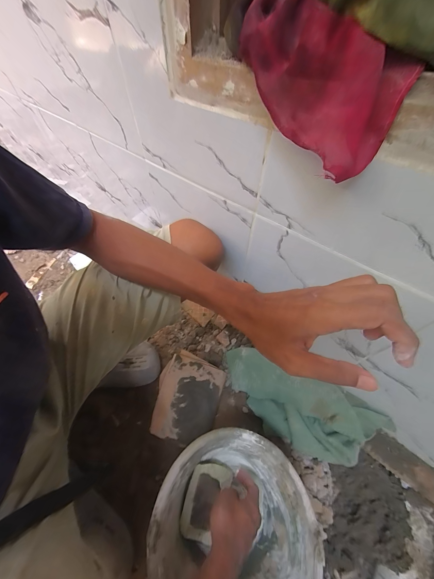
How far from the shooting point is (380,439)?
53.7 centimetres

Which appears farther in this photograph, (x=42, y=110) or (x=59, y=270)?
(x=59, y=270)

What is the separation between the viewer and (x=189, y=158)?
1.110 feet

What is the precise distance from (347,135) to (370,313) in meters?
0.146

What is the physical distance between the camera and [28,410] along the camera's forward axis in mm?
278

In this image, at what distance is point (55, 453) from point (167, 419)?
0.230 metres

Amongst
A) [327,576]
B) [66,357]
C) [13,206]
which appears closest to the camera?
[13,206]

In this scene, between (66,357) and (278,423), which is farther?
(278,423)

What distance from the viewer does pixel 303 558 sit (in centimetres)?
39.1

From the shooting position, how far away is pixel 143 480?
1.697ft

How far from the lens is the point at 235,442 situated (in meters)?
0.455

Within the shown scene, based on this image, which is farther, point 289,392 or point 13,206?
point 289,392

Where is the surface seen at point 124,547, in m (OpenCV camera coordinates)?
(-0.169, 0.460, 0.445)

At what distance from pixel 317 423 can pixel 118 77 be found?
75.5 cm

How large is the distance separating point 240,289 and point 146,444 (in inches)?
19.83

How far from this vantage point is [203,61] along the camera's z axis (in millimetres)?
226

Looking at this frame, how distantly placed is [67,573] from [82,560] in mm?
25

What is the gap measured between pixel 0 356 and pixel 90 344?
12.2 cm

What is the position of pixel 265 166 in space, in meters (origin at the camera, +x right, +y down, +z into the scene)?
(0.059, -0.152, 0.257)

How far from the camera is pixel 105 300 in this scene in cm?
35.0

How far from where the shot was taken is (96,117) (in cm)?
42.2

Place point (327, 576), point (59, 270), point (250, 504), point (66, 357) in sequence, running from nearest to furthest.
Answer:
point (66, 357) < point (250, 504) < point (327, 576) < point (59, 270)

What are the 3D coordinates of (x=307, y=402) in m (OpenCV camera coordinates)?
(0.198, 0.240, 0.516)
